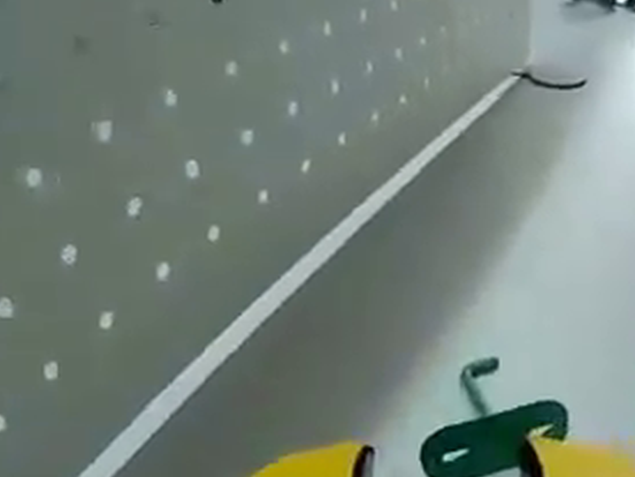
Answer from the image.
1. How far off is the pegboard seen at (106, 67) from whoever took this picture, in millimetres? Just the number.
125
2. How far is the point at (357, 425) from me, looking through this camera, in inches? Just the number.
6.1
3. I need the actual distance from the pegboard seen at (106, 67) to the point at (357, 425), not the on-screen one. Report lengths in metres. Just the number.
0.135
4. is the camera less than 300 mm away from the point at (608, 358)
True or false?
True
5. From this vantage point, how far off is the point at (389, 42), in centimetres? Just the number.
22.4
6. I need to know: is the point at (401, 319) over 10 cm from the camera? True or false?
True
